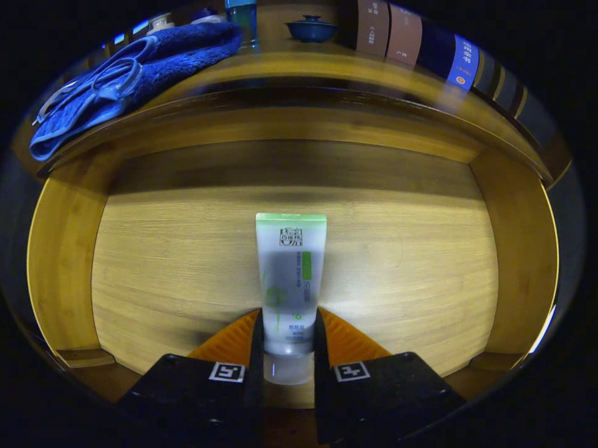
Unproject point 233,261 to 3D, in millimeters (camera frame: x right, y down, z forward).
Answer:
(-53, 35, 158)

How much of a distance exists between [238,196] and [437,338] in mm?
257

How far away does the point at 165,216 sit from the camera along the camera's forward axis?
169 mm

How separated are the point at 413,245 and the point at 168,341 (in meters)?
0.26

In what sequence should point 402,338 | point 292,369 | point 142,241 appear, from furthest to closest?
point 142,241 → point 402,338 → point 292,369

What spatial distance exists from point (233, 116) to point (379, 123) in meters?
0.13

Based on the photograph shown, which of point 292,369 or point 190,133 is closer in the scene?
point 292,369

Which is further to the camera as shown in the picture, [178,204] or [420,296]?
[178,204]

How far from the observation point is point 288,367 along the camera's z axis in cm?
10.8

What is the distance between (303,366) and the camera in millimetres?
109

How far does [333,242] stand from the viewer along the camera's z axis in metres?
0.16

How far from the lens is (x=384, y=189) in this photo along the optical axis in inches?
7.16

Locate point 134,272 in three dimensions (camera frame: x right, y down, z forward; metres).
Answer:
(-0.167, 0.055, 0.151)

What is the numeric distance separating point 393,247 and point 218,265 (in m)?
0.15

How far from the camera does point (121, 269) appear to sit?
0.496ft

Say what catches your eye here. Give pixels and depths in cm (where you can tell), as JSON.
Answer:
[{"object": "small dark blue lidded bowl", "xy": [311, 27]}, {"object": "folded blue terry towel", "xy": [162, 56]}, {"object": "open wooden drawer", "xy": [167, 267], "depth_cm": 15.4}]

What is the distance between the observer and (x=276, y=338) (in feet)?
0.37

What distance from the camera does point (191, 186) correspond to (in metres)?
0.18
